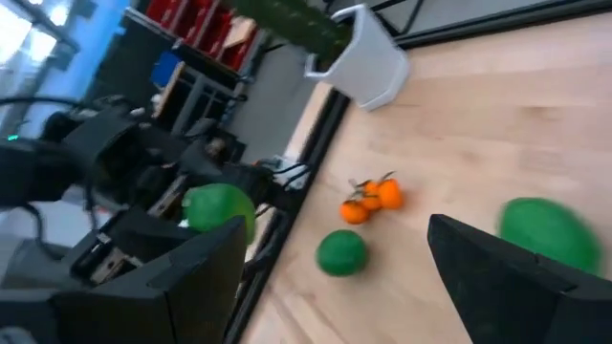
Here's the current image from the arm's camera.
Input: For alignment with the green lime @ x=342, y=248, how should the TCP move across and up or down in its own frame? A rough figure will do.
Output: It's 4 centimeters to the right and 20 centimeters down in the gripper's frame.
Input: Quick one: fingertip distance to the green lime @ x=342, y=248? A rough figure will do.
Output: About 35 centimeters from the green lime @ x=342, y=248.
